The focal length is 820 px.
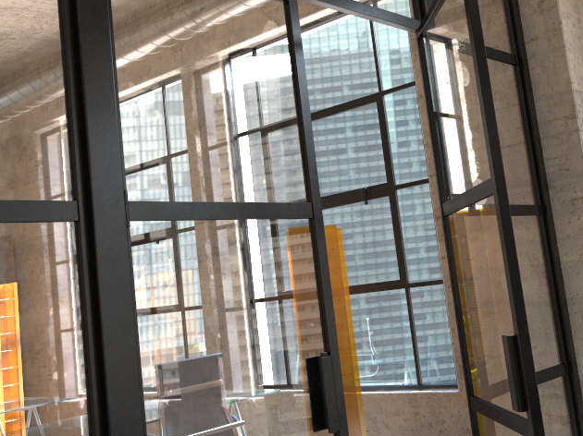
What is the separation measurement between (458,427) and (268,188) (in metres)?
2.82

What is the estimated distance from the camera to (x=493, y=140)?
253 centimetres

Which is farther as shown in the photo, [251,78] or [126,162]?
[251,78]

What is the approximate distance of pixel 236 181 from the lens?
248 centimetres

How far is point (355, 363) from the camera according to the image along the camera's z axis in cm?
468

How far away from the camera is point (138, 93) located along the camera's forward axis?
2258 mm

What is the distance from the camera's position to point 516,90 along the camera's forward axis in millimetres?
3969

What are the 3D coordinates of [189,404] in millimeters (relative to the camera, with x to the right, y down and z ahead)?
(-271, 495, 2237)

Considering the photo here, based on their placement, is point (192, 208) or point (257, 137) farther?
point (257, 137)

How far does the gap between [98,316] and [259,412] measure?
62 centimetres

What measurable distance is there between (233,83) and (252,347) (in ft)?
2.64

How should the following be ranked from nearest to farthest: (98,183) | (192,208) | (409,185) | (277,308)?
(98,183) → (192,208) → (277,308) → (409,185)

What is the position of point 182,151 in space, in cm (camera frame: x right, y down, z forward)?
(-31, -19, 234)

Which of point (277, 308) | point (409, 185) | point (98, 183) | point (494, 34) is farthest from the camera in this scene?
point (409, 185)

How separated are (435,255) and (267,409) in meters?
2.77

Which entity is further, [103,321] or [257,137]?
[257,137]

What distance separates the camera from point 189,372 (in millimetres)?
2251

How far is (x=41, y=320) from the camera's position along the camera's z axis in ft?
6.42

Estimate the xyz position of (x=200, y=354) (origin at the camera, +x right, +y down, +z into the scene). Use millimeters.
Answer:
(-248, 372, 2287)

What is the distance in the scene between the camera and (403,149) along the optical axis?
204 inches

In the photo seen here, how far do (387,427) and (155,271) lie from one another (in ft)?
11.0

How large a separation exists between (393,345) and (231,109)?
3.07 metres

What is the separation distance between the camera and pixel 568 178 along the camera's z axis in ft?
12.8
